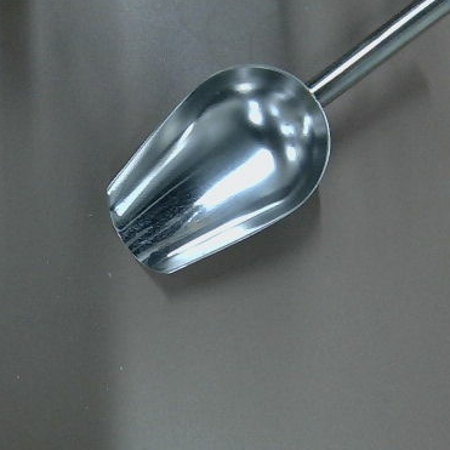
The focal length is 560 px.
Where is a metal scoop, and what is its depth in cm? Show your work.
Pixel: (227, 170)
Endpoints: (118, 233), (449, 12)
Span in the image = √((449 - 118)² + (233 - 12)²) = 398 px
Physical span ≈ 23.5 cm
Depth = focal length · physical span / span in the image = 560 · 23.5 / 398 = 33.1 cm
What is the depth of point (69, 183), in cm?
38.4
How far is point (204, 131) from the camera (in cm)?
34.8
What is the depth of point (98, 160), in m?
0.383
